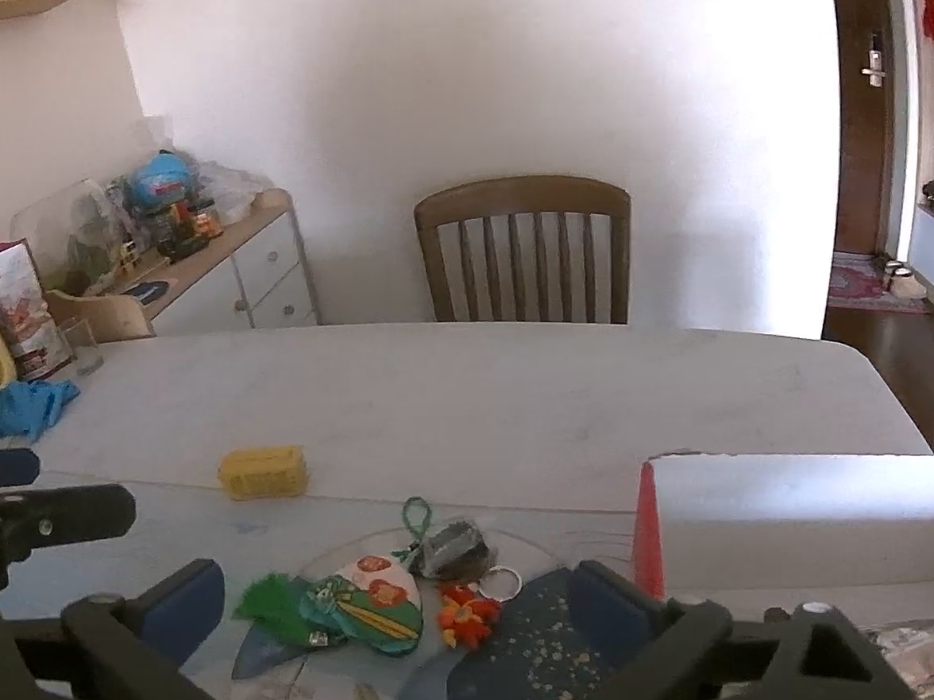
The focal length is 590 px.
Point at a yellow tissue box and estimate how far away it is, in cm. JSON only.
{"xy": [252, 474], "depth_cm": 48.6}
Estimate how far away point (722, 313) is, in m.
1.236
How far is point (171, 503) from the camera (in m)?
0.517
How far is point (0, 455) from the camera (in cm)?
23.6
